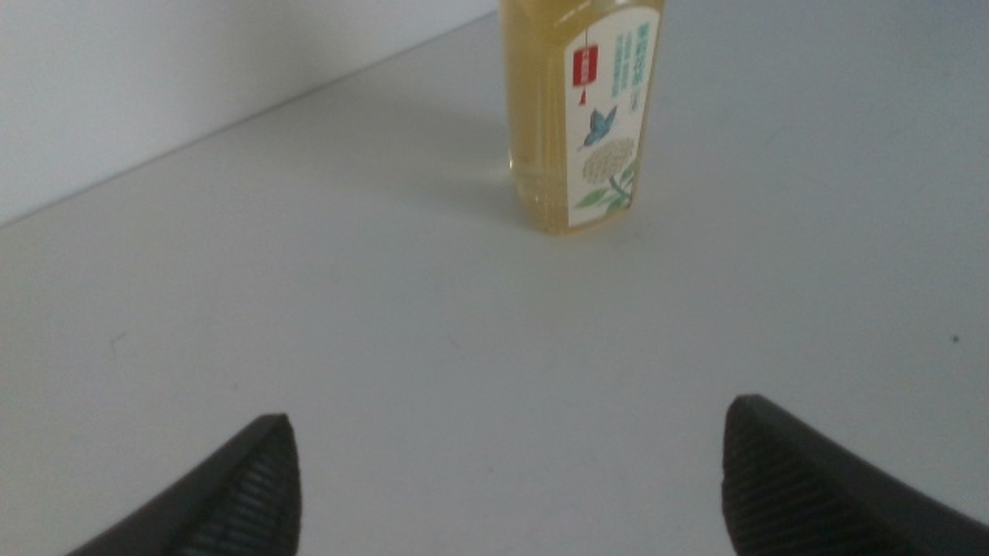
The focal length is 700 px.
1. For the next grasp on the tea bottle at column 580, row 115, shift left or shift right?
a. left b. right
b.
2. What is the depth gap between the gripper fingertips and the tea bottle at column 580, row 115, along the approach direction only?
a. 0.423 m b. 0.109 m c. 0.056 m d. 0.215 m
d.
